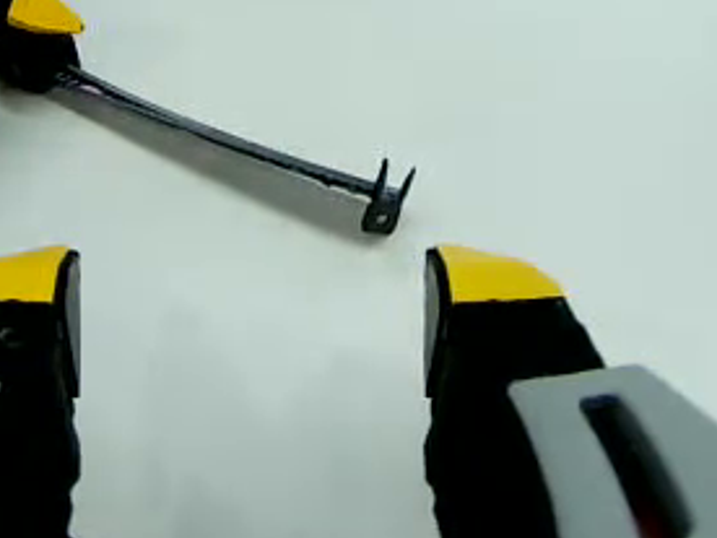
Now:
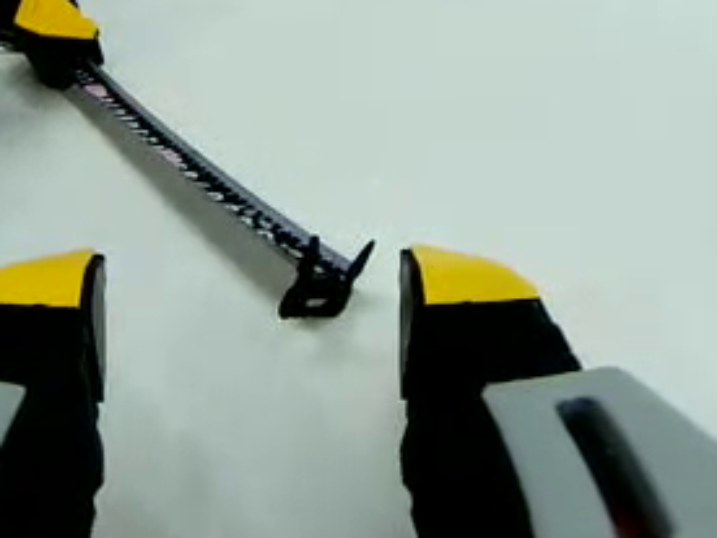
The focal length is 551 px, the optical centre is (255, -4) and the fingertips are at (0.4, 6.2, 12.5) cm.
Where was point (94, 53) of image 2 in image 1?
[72, 55]
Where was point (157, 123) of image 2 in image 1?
[170, 112]
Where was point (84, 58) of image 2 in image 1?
[65, 61]
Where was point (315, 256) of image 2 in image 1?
[378, 188]
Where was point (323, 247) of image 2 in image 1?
[386, 179]
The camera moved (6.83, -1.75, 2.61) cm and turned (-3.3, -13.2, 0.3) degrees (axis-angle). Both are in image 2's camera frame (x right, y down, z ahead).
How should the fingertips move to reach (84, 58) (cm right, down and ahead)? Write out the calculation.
Match in image 1: (65, 61)
Lens distortion: small
Without the rotation = (65, 61) rotated by (3.3, 13.2, -0.3) degrees = (200, 27)
Shift in x = 200 - 84 = 116 px
Pixels from centre = 200 - 255 = -55 px
Depth = (focal length · move right - pixels from centre · move ahead) / shift = (551 · 6.83 - (-55) · 2.61) / 116 = (3763.33 - (-143.55)) / 116 = 3906.88 / 116 = 33.7 cm
Right of the camera ≈ -10.9 cm
Down from the camera ≈ 4.0 cm
From the fingertips = (right, down, depth) - fingertips = (-10.9, 4.0, 33.7) - (0.4, 6.2, 12.5) = (-11.3, -2.2, 21.2) cm
Would the fingertips close on that exact spot? no
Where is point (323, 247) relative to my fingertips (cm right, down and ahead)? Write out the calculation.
Match in image 1: (386, 179)
Lens distortion: large, but it mostly cancels out here
Without the rotation = (386, 179) rotated by (3.3, 13.2, -0.3) degrees = (528, 157)
Shift in x = 528 - 323 = 205 px
Pixels from centre = 528 - 255 = 273 px
Depth = (focal length · move right - pixels from centre · move ahead) / shift = (551 · 6.83 - 273 · 2.61) / 205 = (3763.33 - 712.53) / 205 = 3050.8 / 205 = 14.9 cm
Right of the camera ≈ 2.0 cm
Down from the camera ≈ 7.4 cm
From the fingertips = (right, down, depth) - fingertips = (2.0, 7.4, 14.9) - (0.4, 6.2, 12.5) = (1.6, 1.2, 2.4) cm
Would the fingertips close on that exact spot? no
